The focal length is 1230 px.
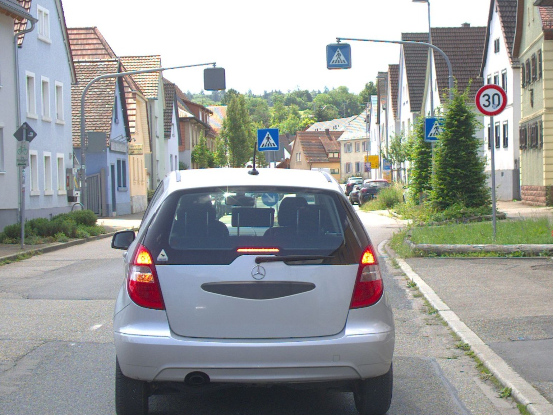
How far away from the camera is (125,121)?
54633 millimetres

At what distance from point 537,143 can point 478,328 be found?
130ft

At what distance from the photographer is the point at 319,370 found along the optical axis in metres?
7.28

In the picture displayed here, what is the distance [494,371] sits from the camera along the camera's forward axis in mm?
9776

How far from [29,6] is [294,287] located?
3122cm

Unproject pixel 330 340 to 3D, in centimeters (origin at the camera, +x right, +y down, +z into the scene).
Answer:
(32, 79, 735)

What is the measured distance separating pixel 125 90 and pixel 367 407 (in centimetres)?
4721

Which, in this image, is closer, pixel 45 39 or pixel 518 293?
pixel 518 293

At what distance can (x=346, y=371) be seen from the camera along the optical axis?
24.0 feet

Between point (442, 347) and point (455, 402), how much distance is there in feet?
9.27

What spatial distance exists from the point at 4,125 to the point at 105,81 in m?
11.2

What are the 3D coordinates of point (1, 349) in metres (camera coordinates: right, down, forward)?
(-2.49, 1.28, 11.17)

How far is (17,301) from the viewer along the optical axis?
15681 mm

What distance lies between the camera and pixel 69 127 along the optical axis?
1725 inches

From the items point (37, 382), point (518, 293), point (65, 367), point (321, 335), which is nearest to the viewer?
point (321, 335)

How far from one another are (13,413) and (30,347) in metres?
3.17

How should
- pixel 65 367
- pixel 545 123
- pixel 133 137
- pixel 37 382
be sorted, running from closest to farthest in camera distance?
pixel 37 382 < pixel 65 367 < pixel 545 123 < pixel 133 137

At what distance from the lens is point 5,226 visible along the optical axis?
116 feet

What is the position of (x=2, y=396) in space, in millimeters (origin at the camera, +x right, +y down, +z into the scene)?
(-1921, 1315, 8663)

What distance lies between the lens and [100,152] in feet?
173

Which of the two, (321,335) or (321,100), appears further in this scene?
(321,100)

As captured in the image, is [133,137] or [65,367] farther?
[133,137]

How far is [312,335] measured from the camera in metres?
7.40
